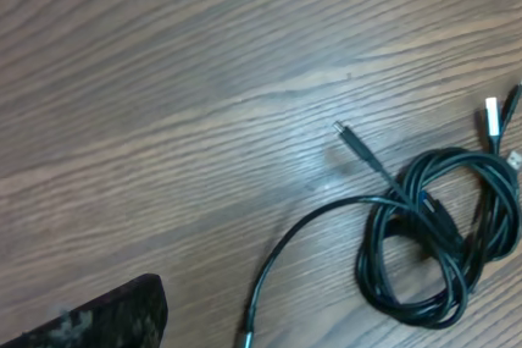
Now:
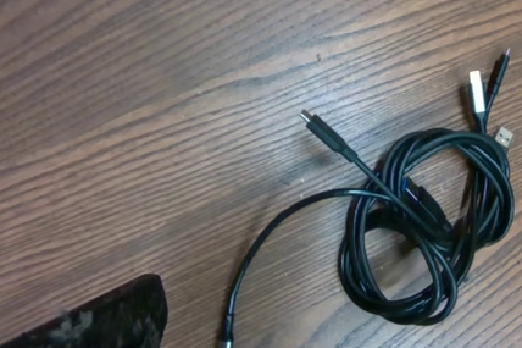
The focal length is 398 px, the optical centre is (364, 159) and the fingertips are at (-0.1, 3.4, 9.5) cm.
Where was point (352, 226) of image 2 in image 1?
[371, 231]
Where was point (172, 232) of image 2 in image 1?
[203, 227]
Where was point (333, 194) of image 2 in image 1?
[357, 200]
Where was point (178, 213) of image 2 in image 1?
[211, 209]
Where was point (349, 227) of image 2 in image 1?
[368, 233]
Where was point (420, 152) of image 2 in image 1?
[437, 167]
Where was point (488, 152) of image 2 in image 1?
[501, 172]
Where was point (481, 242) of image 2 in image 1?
[490, 256]
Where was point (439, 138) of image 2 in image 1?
[456, 156]
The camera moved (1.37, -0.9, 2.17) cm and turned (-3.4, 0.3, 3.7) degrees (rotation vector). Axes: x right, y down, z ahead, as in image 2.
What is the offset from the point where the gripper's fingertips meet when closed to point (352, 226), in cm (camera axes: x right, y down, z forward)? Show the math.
In image 1: (371, 231)
Lens distortion: small
With the camera's turn undone = (371, 231) rotated by (3.4, -0.3, -3.7) degrees = (373, 206)
Shift in x = 373 - 352 = 21 px
Pixels from centre = 373 - 364 = 9 px
Depth = (focal length * move right - pixels from centre * move ahead) / shift = (398 * 1.37 - 9 * 2.17) / 21 = (545.26 - 19.53) / 21 = 525.73 / 21 = 25.0 cm
Right of the camera = (x - centre x) * depth / focal length = (352 - 364) * 25.0 / 398 = -0.8 cm
Down from the camera = (y - centre y) * depth / focal length = (226 - 159) * 25.0 / 398 = 4.2 cm
From the fingertips = (right, down, depth) - fingertips = (-0.8, 4.2, 25.0) - (-0.1, 3.4, 9.5) = (-0.7, 0.8, 15.5) cm
Is that point where the fingertips would close? no
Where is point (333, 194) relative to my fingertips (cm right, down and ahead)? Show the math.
In image 1: (357, 200)
Lens distortion: small
With the camera's turn undone = (357, 200) rotated by (3.4, -0.3, -3.7) degrees = (357, 177)
Shift in x = 357 - 333 = 24 px
Pixels from centre = 357 - 364 = -7 px
Depth = (focal length * move right - pixels from centre * move ahead) / shift = (398 * 1.37 - (-7) * 2.17) / 24 = (545.26 - (-15.19)) / 24 = 560.45 / 24 = 23.4 cm
Right of the camera = (x - centre x) * depth / focal length = (333 - 364) * 23.4 / 398 = -1.8 cm
Down from the camera = (y - centre y) * depth / focal length = (194 - 159) * 23.4 / 398 = 2.1 cm
From the fingertips = (right, down, depth) - fingertips = (-1.8, 2.1, 23.4) - (-0.1, 3.4, 9.5) = (-1.7, -1.3, 13.9) cm
Is that point where the fingertips would close? no
